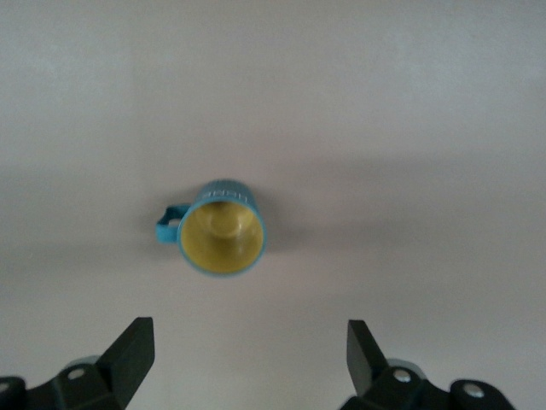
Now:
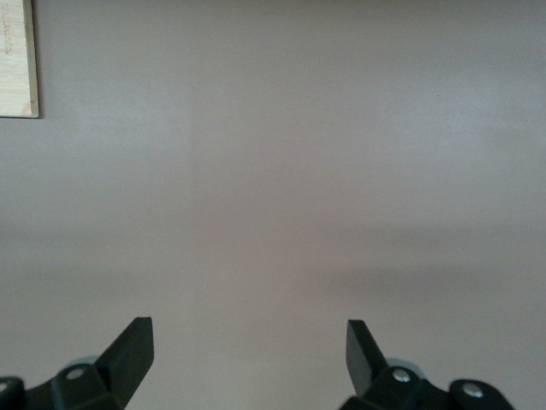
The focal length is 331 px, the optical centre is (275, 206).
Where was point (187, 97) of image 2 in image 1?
[123, 38]
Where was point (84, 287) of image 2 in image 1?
[4, 308]
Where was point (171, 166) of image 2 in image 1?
[110, 141]
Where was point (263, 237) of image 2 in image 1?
[243, 232]
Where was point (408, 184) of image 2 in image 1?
[426, 156]
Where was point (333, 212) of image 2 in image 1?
[334, 195]
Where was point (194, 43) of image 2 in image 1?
out of view
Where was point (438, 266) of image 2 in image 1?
[453, 254]
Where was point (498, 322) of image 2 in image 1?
[512, 309]
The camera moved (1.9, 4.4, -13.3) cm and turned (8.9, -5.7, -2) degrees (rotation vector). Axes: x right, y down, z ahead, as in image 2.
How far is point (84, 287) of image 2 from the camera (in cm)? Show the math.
Match in image 1: (4, 308)
Lens distortion: small
Corrected for the turn = (4, 308) rotated by (-8.9, 5.7, 2) degrees = (38, 348)
Disparity in y = 348 − 287 = 61 px
Pixels from centre = 348 − 206 = 142 px
Depth = (focal length × move down − pixels from centre × move ahead) / disparity = (331 × 4.4 − 142 × (-13.3)) / 61 = (1456.4 − (-1888.6)) / 61 = 3345 / 61 = 54.8 cm
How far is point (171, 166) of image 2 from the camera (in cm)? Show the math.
Match in image 1: (110, 141)
Lens distortion: small
Corrected for the turn = (110, 141) rotated by (-8.9, 5.7, 2) degrees = (153, 190)
Disparity in y = 190 − 166 = 24 px
Pixels from centre = 190 − 206 = -16 px
Depth = (focal length × move down − pixels from centre × move ahead) / disparity = (331 × 4.4 − (-16) × (-13.3)) / 24 = (1456.4 − 212.8) / 24 = 1243.6 / 24 = 51.8 cm
